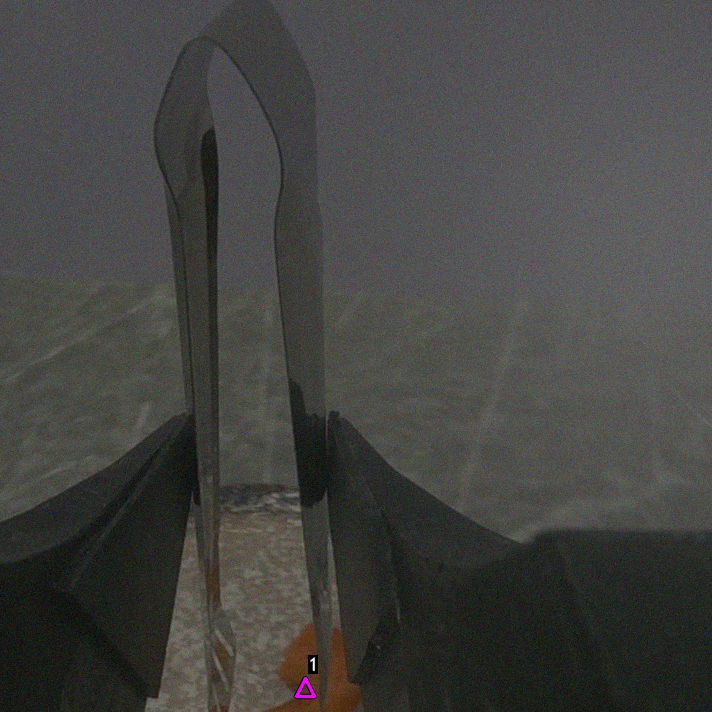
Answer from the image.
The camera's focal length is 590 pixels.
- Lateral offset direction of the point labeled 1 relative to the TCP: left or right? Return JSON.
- {"value": "right"}
